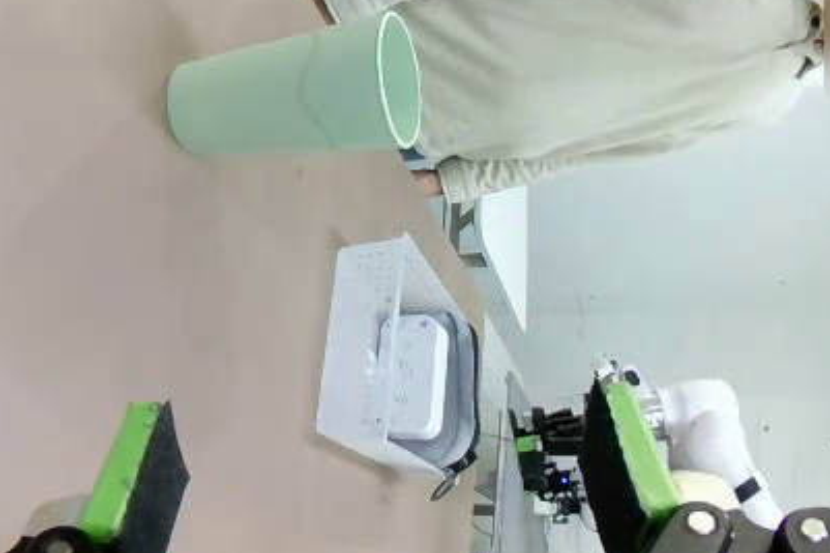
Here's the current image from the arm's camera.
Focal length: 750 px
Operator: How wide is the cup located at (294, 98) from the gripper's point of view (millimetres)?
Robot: 72 mm
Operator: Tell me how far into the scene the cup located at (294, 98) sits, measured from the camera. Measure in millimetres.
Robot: 457 mm
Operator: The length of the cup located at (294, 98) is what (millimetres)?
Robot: 173 mm
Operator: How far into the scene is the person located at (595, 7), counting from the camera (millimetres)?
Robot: 826 mm
